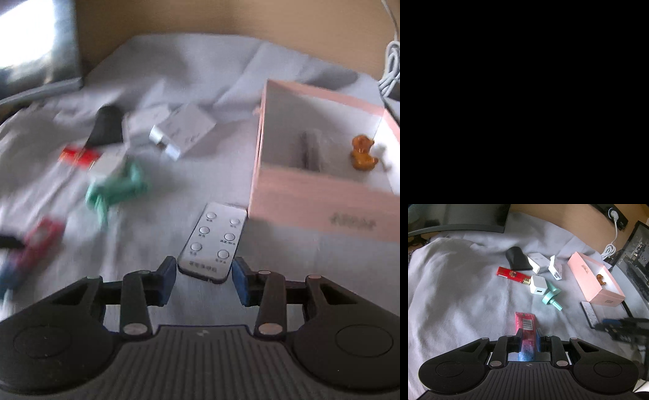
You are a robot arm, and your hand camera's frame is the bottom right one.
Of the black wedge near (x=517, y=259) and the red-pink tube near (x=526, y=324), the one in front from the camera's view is the red-pink tube.
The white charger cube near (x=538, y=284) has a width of 1.6 inches.
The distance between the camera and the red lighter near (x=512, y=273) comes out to 9.8 inches.
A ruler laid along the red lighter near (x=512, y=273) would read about 3.2 inches.
